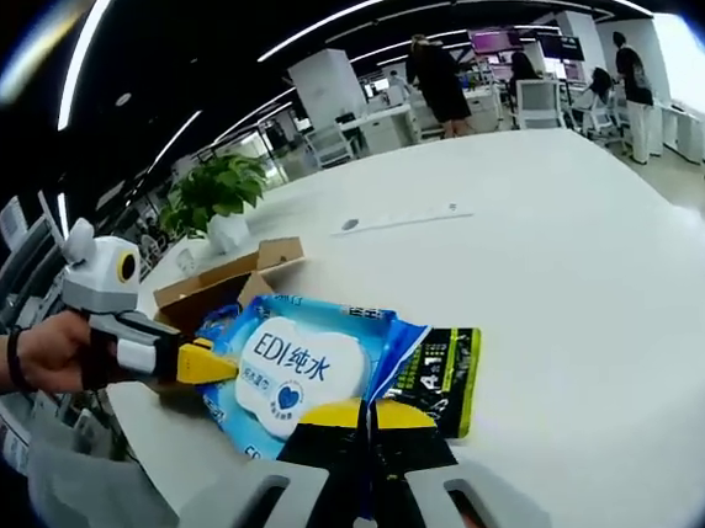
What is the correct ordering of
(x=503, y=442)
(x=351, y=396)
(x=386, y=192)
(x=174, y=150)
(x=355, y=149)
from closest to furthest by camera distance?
(x=351, y=396) < (x=503, y=442) < (x=386, y=192) < (x=355, y=149) < (x=174, y=150)

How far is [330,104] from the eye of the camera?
15.527ft

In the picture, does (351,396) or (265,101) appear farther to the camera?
(265,101)

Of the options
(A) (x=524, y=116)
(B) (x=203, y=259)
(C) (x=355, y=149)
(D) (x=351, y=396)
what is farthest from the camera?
(C) (x=355, y=149)

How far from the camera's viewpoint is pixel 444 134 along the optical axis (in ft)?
8.467

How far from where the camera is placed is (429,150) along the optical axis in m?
0.814

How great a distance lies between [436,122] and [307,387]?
10.209ft

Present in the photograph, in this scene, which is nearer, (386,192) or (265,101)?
(386,192)

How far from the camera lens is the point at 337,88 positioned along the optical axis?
178.61 inches

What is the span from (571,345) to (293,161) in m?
5.220

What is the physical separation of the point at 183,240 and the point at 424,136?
2.707m

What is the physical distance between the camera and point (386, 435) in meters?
0.072

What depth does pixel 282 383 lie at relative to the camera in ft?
0.452

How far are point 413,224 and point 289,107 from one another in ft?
19.754

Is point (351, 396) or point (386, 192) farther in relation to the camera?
point (386, 192)

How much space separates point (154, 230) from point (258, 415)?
21.289 ft

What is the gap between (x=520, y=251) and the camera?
293 mm

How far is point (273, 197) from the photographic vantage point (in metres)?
1.135

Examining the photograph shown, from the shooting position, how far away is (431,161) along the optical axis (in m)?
0.701

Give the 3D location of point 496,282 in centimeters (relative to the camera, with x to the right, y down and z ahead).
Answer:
(16.8, 2.0, 27.4)

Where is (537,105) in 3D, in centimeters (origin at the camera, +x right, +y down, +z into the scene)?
(164.9, -149.2, 159.8)

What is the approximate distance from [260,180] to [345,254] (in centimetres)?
46.7

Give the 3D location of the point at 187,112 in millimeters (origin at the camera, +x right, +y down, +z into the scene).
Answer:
(-3414, -3150, 3912)
